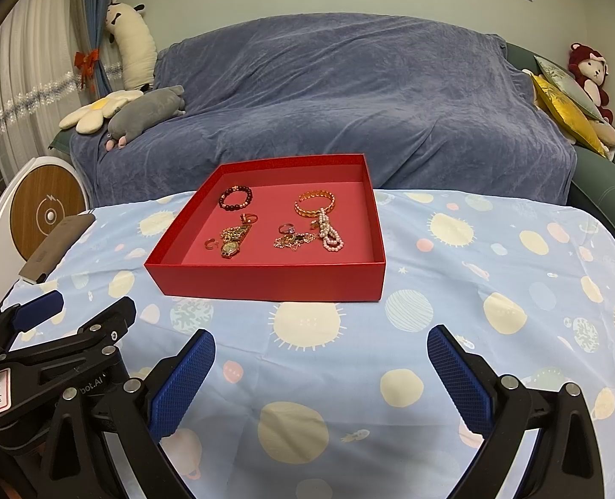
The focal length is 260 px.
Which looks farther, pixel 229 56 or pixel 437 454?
pixel 229 56

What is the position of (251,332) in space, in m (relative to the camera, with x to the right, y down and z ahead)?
(-0.051, 0.075, 0.225)

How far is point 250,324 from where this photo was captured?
232 mm

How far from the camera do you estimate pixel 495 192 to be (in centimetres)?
70.5

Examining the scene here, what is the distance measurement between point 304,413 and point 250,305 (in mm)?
118

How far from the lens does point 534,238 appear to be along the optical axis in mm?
274

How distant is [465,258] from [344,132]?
0.593 metres

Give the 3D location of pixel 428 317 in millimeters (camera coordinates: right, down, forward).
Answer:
(111, 63, 218)

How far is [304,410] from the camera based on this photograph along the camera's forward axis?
16.8 cm

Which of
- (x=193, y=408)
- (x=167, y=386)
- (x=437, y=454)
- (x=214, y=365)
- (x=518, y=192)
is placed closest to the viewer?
(x=167, y=386)

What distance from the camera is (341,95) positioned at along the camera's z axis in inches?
36.78

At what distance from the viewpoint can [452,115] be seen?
738mm

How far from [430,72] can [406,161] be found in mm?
617

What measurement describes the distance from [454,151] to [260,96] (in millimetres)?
827

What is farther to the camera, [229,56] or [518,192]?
[229,56]

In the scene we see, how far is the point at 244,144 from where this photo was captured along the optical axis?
785mm

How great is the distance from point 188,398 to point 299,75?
3.958 ft

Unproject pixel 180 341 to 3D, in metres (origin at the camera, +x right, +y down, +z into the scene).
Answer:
(-0.121, 0.087, 0.218)

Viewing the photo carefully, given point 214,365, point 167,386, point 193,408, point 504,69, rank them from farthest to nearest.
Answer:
point 504,69, point 214,365, point 193,408, point 167,386

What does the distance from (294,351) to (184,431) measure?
0.389 ft

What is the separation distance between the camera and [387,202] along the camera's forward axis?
362 millimetres

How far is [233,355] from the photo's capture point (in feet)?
0.679

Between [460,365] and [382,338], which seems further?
[382,338]
